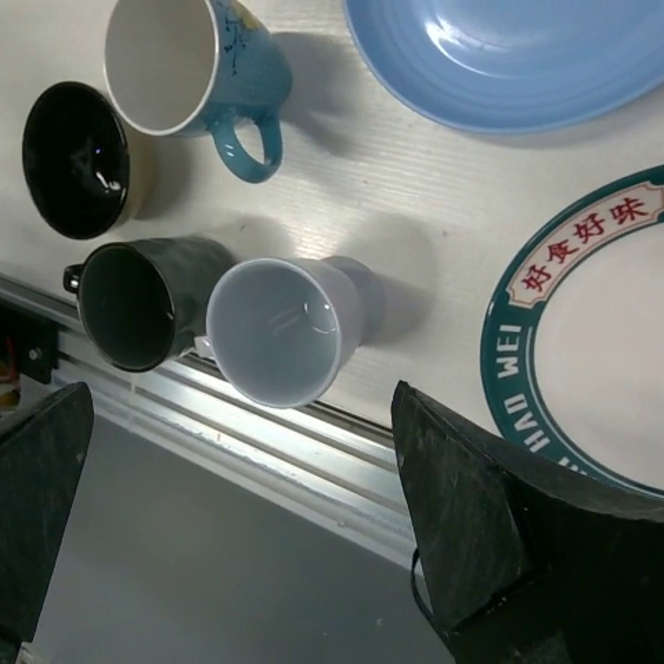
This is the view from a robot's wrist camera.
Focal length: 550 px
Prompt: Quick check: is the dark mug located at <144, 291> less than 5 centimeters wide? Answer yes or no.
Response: No

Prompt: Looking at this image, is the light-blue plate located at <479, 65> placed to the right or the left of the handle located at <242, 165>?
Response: Right

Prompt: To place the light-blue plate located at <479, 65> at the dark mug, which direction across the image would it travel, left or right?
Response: Left

